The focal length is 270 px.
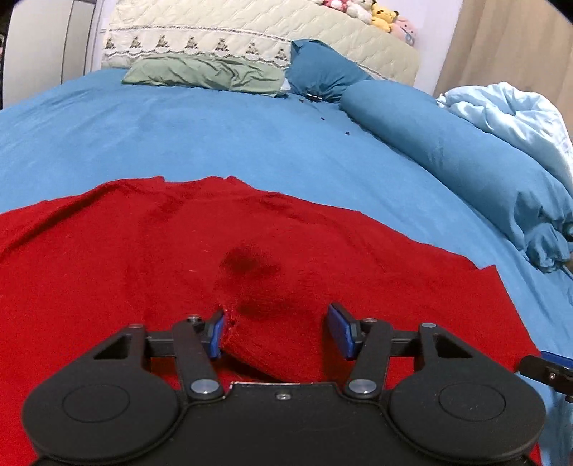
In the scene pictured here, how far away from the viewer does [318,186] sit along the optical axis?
0.333 meters

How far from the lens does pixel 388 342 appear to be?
0.084 m

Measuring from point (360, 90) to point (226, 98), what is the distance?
0.484 m

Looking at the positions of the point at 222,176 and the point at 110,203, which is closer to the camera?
the point at 110,203

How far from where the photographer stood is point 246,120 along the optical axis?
0.518 meters

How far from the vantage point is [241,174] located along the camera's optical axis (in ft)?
1.018

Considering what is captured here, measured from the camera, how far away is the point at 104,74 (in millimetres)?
738

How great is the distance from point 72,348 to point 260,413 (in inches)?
4.97

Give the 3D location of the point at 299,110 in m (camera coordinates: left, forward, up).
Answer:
(-0.047, 0.761, 0.449)

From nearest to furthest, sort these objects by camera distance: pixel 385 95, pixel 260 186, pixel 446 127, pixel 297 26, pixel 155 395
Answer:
pixel 155 395 → pixel 260 186 → pixel 446 127 → pixel 385 95 → pixel 297 26

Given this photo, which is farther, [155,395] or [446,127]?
[446,127]

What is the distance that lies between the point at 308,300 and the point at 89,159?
325mm

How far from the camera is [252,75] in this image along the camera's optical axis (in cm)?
83.7

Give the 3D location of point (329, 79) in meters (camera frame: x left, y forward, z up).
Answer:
(-0.208, 1.041, 0.804)

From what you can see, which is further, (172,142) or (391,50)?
(391,50)

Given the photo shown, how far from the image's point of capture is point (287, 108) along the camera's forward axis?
73.0cm

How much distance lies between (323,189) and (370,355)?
10.91 inches

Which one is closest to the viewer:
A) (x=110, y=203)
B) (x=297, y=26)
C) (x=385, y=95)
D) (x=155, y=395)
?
(x=155, y=395)

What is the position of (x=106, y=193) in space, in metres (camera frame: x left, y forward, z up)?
(0.175, 0.210, 0.056)

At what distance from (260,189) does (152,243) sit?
146mm

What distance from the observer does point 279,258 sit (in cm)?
16.5

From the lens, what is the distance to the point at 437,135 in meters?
0.477

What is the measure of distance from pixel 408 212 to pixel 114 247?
351 millimetres
